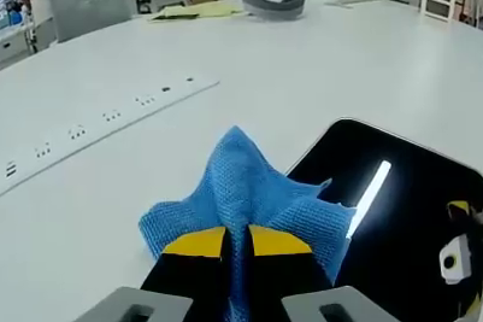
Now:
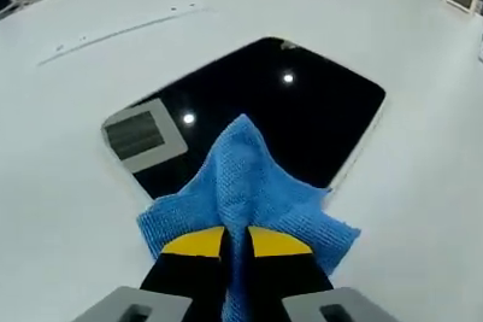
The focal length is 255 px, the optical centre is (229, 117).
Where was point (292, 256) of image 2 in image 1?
on the gripper
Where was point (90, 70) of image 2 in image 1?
[67, 233]
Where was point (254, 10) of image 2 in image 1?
[278, 78]
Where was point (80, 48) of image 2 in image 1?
[39, 174]
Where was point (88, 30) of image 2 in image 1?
[47, 134]
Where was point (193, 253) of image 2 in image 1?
on the gripper
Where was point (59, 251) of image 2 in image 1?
out of view
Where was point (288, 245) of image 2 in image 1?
on the gripper
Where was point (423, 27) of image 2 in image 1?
[440, 57]
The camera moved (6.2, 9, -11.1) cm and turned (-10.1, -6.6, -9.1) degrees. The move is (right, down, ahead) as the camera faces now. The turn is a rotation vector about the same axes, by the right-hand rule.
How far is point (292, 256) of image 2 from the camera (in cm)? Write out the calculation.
In image 1: it moves with the camera, so can't triangulate
Depth ≈ 7.8 cm
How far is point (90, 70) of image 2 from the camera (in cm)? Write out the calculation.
In image 1: (67, 233)
Lens distortion: too large to triangulate
Depth ≈ 26.3 cm
